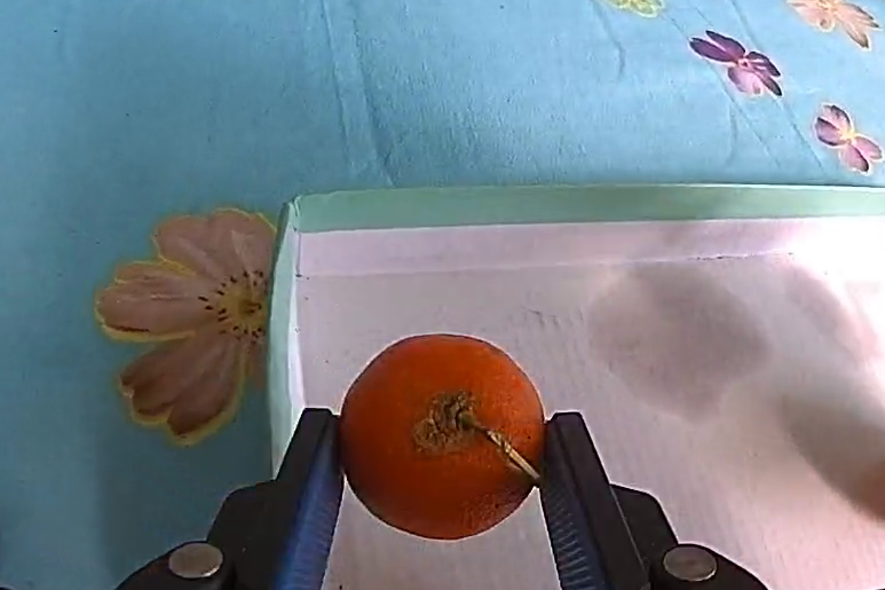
Input: Of the blue flowered cloth and the small orange near (x=443, y=431), which one is farther from the camera?
Output: The blue flowered cloth
Input: Width of the small orange near (x=443, y=431) please.
Output: Roughly 32 mm
